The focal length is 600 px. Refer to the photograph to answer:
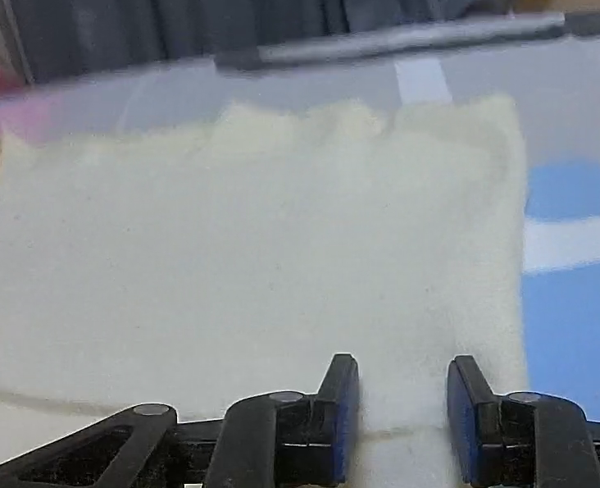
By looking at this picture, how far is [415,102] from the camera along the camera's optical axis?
28.6 centimetres

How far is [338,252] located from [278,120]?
0.334ft

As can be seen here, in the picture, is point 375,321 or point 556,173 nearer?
point 375,321

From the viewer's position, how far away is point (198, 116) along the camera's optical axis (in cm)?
31.9

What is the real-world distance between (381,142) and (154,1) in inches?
41.59

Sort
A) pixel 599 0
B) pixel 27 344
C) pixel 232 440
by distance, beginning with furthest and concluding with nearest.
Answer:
1. pixel 599 0
2. pixel 27 344
3. pixel 232 440

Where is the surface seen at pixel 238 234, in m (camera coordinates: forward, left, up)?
(0.234, 0.024, 0.004)

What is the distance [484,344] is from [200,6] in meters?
1.152

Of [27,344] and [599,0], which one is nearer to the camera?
[27,344]

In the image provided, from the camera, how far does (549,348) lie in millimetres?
165

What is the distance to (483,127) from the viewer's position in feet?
0.841

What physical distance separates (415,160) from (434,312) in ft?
0.279

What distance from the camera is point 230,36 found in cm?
122.2

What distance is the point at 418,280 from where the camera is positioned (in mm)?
196

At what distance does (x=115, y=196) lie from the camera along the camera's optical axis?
0.269m

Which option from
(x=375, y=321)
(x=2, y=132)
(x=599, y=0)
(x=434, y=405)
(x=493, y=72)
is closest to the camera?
(x=434, y=405)

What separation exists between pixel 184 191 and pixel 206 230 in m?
0.032

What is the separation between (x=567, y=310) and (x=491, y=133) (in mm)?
104

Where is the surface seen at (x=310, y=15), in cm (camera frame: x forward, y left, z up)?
(116.6, -1.1, 45.3)

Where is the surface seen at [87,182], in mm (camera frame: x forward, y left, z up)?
(285, 104, 29)

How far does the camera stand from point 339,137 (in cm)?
27.2

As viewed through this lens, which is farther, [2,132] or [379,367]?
[2,132]

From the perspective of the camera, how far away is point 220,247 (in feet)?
0.755
